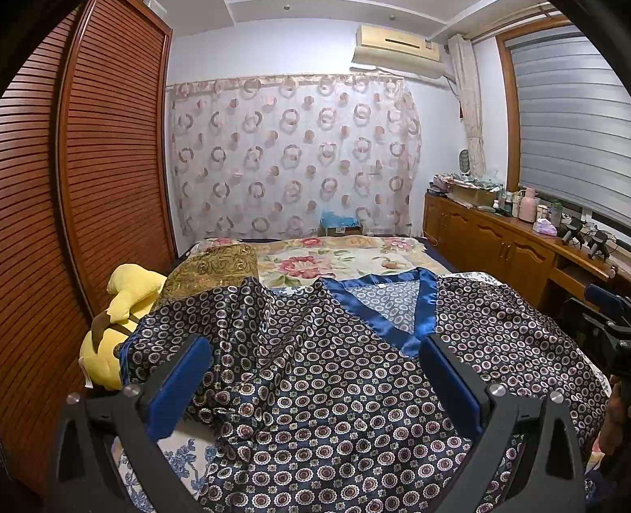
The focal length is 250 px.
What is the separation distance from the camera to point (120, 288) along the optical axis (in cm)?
49.6

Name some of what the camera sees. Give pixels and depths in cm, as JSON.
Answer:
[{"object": "yellow plush toy", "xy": [116, 316], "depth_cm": 43.0}]

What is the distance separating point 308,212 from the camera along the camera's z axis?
7.269ft

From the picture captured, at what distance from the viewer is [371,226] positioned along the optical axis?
230.1 centimetres

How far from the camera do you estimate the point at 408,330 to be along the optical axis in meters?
0.343

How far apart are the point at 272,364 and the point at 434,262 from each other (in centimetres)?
126.1

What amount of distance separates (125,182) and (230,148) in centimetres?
131.5

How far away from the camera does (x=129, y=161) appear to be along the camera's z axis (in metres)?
0.786

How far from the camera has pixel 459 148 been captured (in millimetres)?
2111

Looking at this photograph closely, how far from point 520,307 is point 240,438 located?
0.522m

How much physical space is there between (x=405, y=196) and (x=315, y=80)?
1.360 metres

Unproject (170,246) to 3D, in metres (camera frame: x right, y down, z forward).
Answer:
(-0.816, -0.061, 1.229)

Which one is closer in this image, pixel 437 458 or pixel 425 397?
pixel 437 458

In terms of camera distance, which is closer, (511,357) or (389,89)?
(511,357)

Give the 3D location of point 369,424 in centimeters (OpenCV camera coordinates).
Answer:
(5.3, 16.6, 20.2)

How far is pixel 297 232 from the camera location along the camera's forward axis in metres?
2.266

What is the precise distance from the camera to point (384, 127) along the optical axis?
1.981 meters

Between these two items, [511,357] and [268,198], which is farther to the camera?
[268,198]
